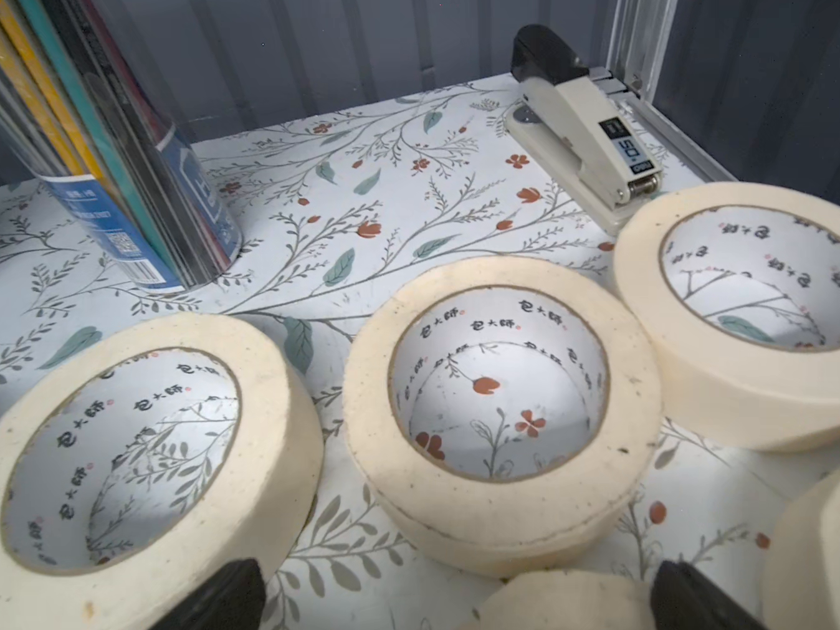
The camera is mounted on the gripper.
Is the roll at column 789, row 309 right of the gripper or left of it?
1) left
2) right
2
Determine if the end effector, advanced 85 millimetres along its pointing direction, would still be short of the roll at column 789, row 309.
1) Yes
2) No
1
